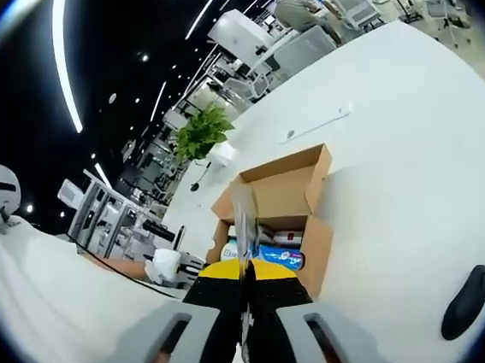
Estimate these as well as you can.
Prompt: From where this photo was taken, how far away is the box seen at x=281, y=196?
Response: 37.5 cm.

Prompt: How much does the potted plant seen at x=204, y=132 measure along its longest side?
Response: 34.4 cm.

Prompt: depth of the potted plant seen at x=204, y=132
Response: 87.6 cm.

